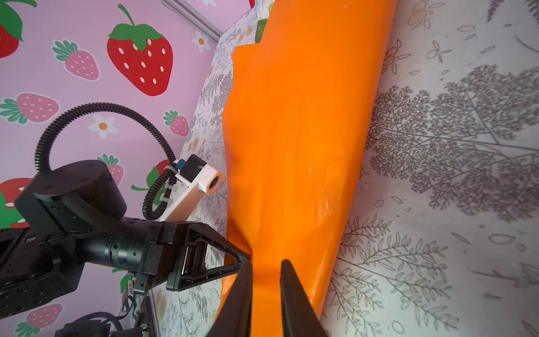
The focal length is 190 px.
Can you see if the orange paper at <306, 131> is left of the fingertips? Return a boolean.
false
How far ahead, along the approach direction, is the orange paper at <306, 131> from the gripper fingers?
approximately 0.100m
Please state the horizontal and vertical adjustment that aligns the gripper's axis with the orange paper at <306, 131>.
right: 0.038m, up: 0.036m
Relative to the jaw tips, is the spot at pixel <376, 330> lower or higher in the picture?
lower
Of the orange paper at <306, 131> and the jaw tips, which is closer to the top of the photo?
the orange paper at <306, 131>
